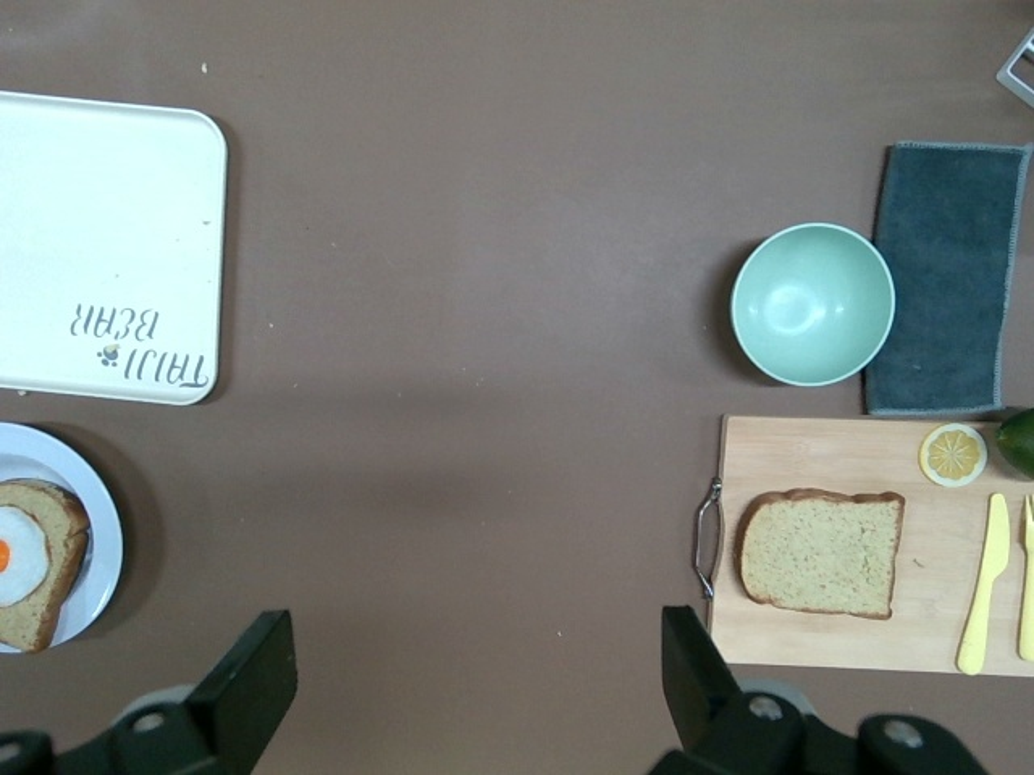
Which side edge of the frame is the green bowl near (813,294) closest to: right or left? -> right
If this image were displayed normally, would the part of the plate near (29,452) show up on the left or right half? -> left
Pushing the egg slice near (23,540) rightward: does that bring it nearer the image centre? -> yes
